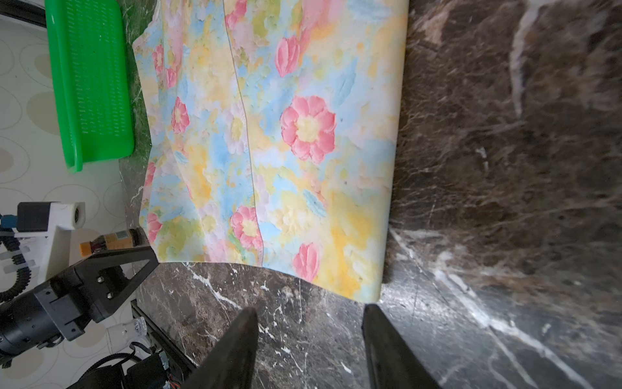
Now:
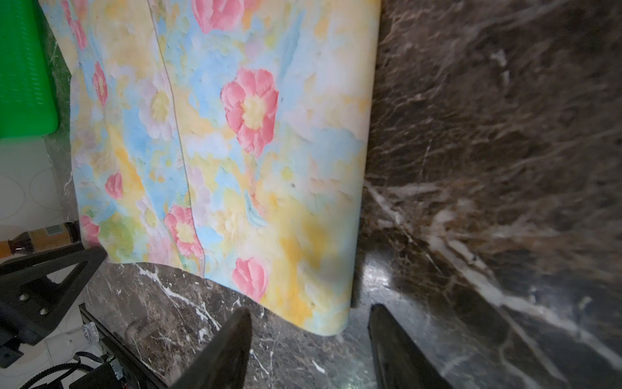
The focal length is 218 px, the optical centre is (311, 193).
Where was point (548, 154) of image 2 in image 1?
[516, 220]
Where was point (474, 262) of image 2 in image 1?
[468, 291]
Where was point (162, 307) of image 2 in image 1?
[210, 308]
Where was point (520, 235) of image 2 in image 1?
[499, 274]
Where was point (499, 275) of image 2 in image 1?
[486, 302]
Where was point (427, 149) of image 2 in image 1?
[432, 207]
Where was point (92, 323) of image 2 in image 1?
[142, 318]
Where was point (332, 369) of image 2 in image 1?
[357, 370]
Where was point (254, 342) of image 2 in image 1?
[291, 343]
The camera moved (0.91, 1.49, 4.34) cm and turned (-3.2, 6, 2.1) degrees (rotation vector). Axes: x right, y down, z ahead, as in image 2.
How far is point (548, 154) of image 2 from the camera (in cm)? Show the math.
Same point in image 1: (516, 220)
Lens distortion: small
Corrected for the turn = (516, 220) rotated by (3.2, -6, -2.1) degrees = (477, 199)
Shift in x = 477 - 548 = -71 px
Pixels from centre = 477 - 311 = 166 px
Depth = (focal length × move right - pixels from centre × move ahead) / shift = (218 × 0.91 - 166 × 4.34) / (-71) = (198.38 - 720.44) / (-71) = -522.06 / (-71) = 7.4 cm
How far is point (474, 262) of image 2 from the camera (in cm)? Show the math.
Same point in image 1: (468, 291)
Lens distortion: small
Corrected for the turn = (468, 291) rotated by (3.2, -6, -2.1) degrees = (436, 266)
Shift in x = 436 - 474 = -38 px
Pixels from centre = 436 - 311 = 125 px
Depth = (focal length × move right - pixels from centre × move ahead) / shift = (218 × 0.91 - 125 × 4.34) / (-38) = (198.38 - 542.5) / (-38) = -344.12 / (-38) = 9.1 cm
